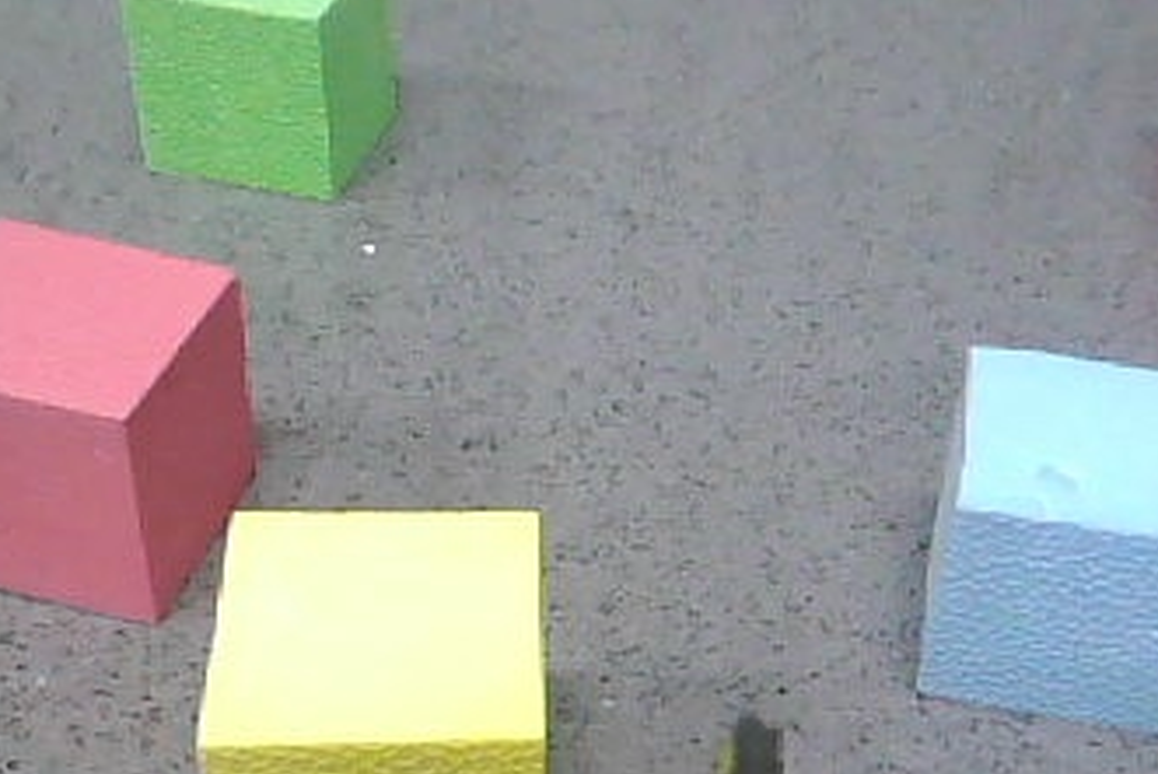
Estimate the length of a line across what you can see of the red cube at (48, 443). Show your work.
True size: about 8.2 cm
Opposite edges: (16, 589), (94, 241)
Apparent size = sqrt((94 - 16)^2 + (589 - 241)^2) = 357 px
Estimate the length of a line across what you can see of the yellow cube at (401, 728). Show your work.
True size: about 5.9 cm
Opposite edges: (201, 728), (544, 728)
Apparent size = 544 - 201 = 343 px
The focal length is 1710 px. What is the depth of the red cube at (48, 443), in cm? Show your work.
Distance = focal length * true size / apparent size = 1710 * 8.2 / 357 = 39.3 cm
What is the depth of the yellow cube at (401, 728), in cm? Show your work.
Distance = focal length * true size / apparent size = 1710 * 5.9 / 343 = 29.4 cm
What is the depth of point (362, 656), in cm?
31.2
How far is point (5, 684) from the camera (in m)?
0.38
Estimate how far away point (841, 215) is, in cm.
55.5
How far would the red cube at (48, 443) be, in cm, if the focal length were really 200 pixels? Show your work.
Distance = focal length * true size / apparent size = 200 * 8.2 / 357 = 4.6 cm
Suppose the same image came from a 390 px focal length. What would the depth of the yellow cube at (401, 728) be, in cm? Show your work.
Distance = focal length * true size / apparent size = 390 * 5.9 / 343 = 6.7 cm
